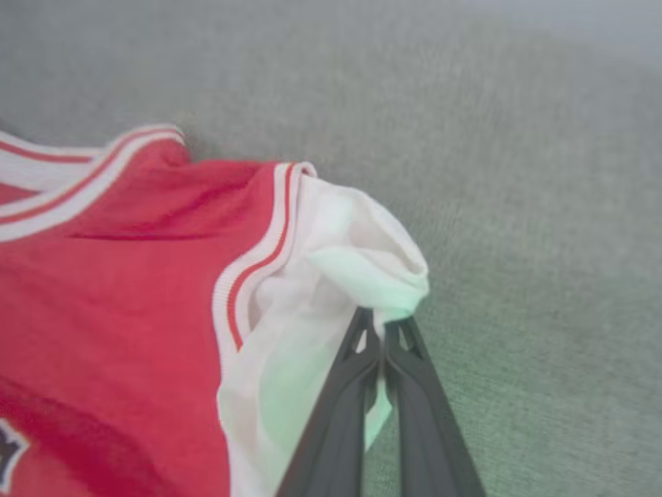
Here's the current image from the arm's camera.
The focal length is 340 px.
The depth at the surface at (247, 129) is 16.0 cm.
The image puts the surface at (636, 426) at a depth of 12.0 cm.
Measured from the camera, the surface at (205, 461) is 11.9 cm away.
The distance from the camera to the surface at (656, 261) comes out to 13.2 cm.
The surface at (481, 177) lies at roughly 14.7 cm from the camera.
